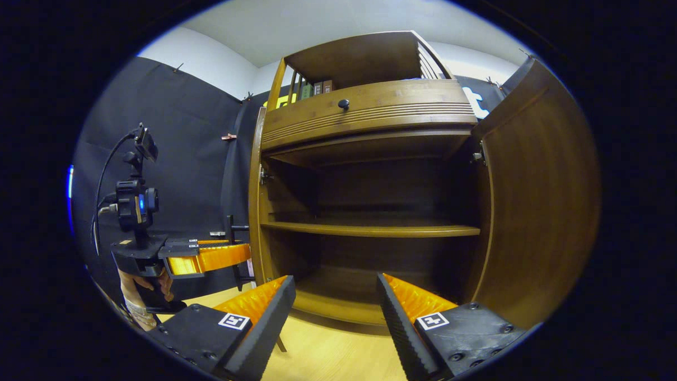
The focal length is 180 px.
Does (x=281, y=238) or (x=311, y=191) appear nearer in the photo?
(x=281, y=238)

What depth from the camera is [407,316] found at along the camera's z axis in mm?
74

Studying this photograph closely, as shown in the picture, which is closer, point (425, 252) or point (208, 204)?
point (425, 252)

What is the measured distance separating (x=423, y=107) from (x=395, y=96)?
0.076 metres

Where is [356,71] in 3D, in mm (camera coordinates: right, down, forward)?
(92, -675, 711)

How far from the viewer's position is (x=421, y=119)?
323 millimetres

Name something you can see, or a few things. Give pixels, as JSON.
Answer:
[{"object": "pale wooden floor", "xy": [335, 361]}]

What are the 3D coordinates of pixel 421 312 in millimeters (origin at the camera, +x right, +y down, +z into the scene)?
(50, 82, 74)

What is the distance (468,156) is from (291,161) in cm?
54.8

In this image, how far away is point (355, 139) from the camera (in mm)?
395

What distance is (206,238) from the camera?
0.790 meters

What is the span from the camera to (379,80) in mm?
768

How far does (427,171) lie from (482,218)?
401 mm

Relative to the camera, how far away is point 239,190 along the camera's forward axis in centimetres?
100.5

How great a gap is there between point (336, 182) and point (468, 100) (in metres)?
0.622

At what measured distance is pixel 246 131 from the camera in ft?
3.428

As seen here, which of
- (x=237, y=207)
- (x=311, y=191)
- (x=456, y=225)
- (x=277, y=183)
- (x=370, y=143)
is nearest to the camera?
(x=456, y=225)

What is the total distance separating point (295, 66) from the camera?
2.161 feet
